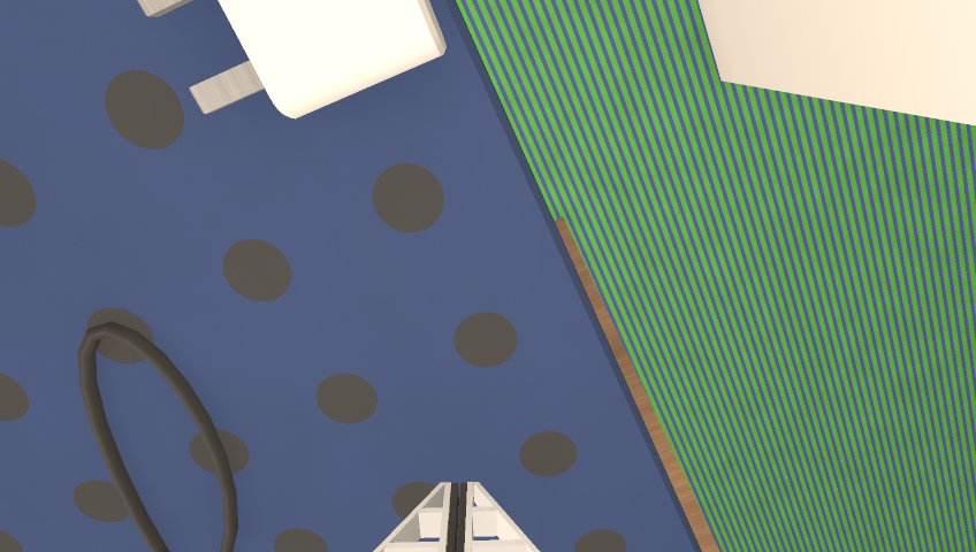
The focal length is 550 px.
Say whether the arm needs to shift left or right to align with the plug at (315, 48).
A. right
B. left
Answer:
B
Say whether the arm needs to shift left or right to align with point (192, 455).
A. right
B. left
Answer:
B
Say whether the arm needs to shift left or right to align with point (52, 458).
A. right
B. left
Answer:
B
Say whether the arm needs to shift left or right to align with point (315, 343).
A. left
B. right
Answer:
A
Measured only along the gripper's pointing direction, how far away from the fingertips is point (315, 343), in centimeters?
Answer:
1.8 centimeters
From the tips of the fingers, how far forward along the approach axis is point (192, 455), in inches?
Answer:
0.7 inches
